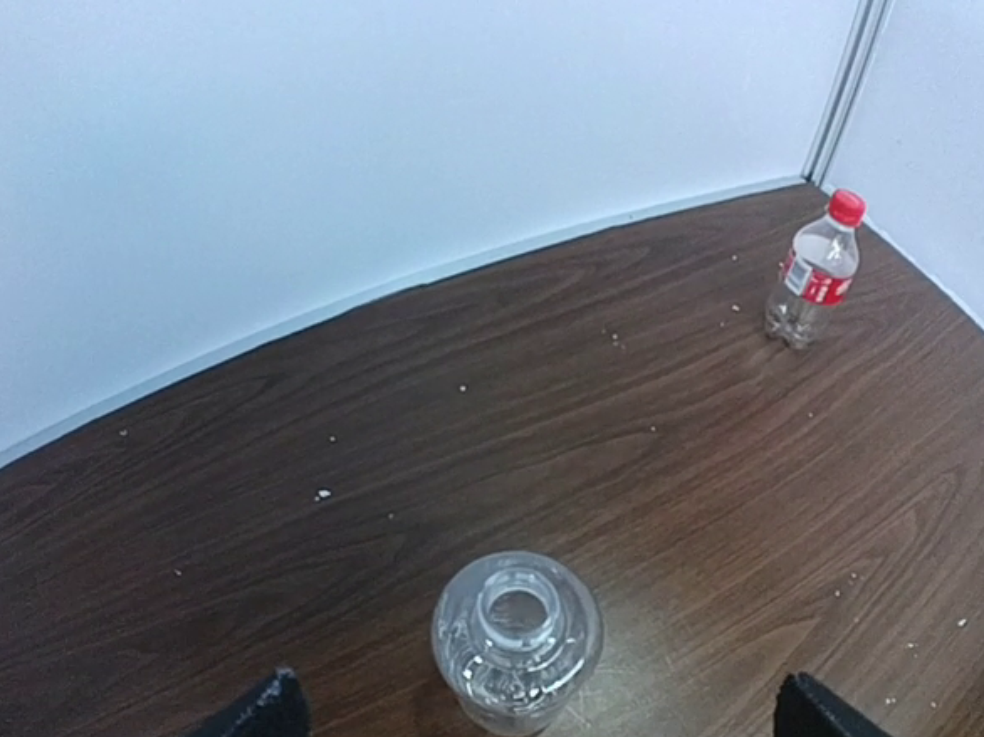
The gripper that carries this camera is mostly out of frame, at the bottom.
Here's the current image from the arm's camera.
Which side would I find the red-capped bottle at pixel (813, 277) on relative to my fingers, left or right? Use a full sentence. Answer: Relative to my fingers, the red-capped bottle at pixel (813, 277) is on my right.
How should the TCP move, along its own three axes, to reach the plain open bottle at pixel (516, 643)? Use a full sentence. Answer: In the end effector's own frame, reaching the plain open bottle at pixel (516, 643) takes a move of 8 mm to the left, 59 mm down and 72 mm forward.
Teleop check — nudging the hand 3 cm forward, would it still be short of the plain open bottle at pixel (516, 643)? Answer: Yes
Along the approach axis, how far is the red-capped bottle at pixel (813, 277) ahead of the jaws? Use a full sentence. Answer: The axial distance from the jaws to the red-capped bottle at pixel (813, 277) is 378 mm.
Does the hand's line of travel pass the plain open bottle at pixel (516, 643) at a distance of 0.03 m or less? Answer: No
